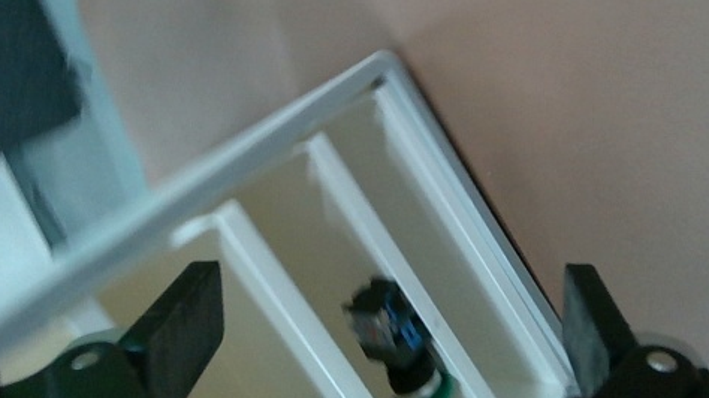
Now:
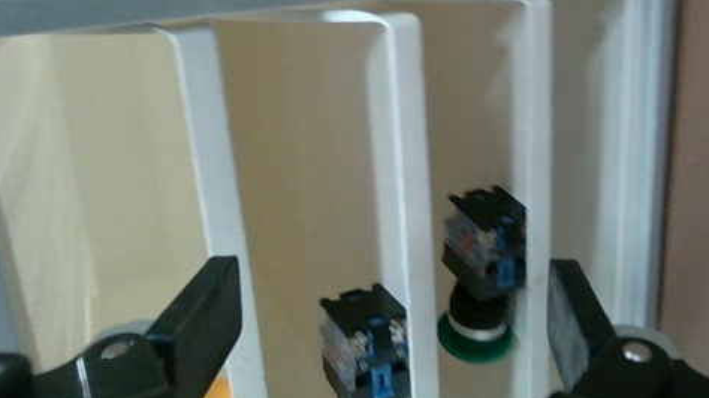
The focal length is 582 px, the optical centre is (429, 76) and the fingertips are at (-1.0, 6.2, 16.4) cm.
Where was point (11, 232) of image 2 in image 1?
out of view
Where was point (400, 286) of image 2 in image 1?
out of view
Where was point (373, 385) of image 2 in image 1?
out of view
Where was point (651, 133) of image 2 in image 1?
[452, 174]
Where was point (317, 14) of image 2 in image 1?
[166, 245]
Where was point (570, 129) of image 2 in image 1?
[402, 203]
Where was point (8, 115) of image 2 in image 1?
out of view
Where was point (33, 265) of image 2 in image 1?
out of view
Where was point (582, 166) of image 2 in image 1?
[426, 223]
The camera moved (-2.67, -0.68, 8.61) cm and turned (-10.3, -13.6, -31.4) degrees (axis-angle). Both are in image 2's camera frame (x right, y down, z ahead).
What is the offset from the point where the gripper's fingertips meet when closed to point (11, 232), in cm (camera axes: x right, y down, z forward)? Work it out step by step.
In image 1: out of view, so can't triangulate
Depth by eye ≈ 17.0 cm
Right of the camera ≈ -12.4 cm
Down from the camera ≈ 4.6 cm
Offset = (right, down, depth) − fingertips = (-12.4, 4.6, 17.0) − (-1.0, 6.2, 16.4) = (-11.4, -1.6, 0.6) cm
Would closing now pinch that exact spot? no
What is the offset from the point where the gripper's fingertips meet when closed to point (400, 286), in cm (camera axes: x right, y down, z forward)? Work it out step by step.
In image 1: out of view, so can't triangulate
Depth by eye ≈ 23.4 cm
Right of the camera = (x − centre x) × depth ÷ focal length = (400 − 429) × 23.4 ÷ 582 = -1.2 cm
Down from the camera = (y − centre y) × depth ÷ focal length = (286 − 76) × 23.4 ÷ 582 = 8.4 cm
Offset = (right, down, depth) − fingertips = (-1.2, 8.4, 23.4) − (-1.0, 6.2, 16.4) = (-0.2, 2.2, 7.0) cm
Would closing now pinch that exact spot? no
